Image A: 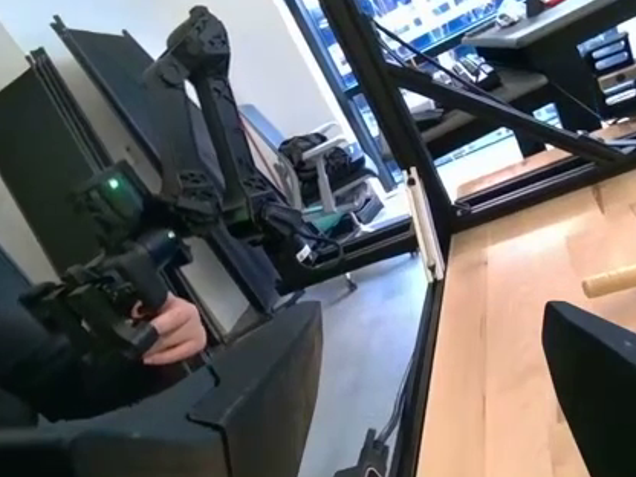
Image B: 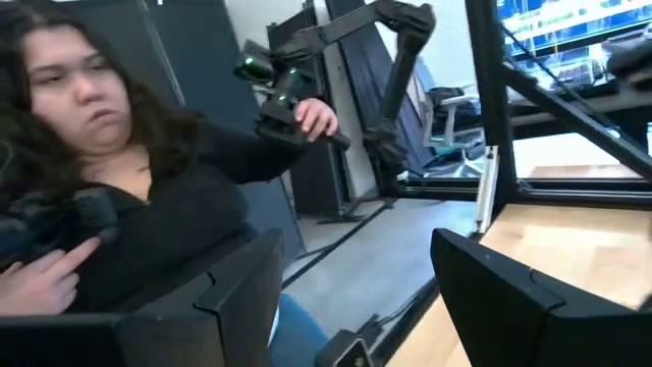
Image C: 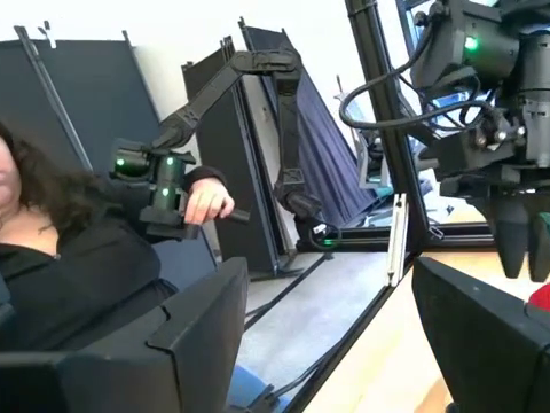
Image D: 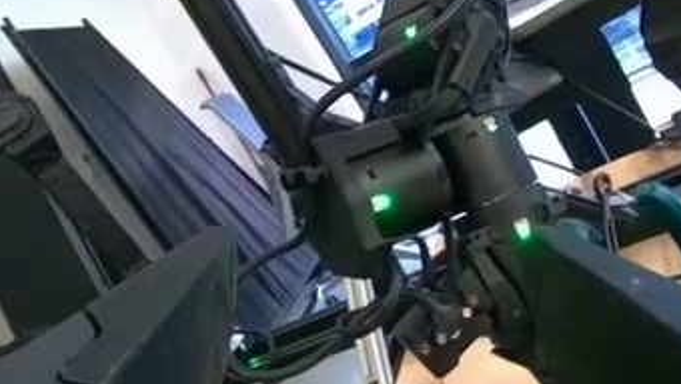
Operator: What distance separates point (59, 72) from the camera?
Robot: 102.1 inches
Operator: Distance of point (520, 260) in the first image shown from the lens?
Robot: 19.9 inches
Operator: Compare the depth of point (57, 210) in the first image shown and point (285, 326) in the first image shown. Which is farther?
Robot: Point (57, 210) in the first image shown
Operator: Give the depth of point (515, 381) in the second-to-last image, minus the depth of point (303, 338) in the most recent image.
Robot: -27.0 inches
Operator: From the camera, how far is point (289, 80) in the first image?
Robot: 131.4 inches
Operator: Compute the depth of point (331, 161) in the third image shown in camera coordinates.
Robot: 120.1 inches
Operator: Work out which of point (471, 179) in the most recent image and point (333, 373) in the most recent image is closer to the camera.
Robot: Point (471, 179) in the most recent image
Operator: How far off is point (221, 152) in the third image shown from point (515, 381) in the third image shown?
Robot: 111.4 inches
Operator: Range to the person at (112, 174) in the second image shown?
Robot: 18.8 inches
